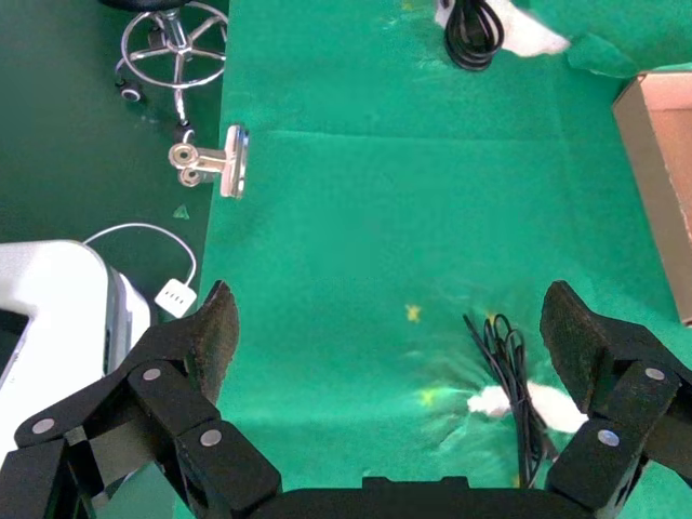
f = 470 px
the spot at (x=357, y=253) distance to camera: 41 centimeters
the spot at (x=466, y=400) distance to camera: 37 centimeters
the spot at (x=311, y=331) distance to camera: 38 centimeters
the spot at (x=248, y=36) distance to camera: 49 centimeters
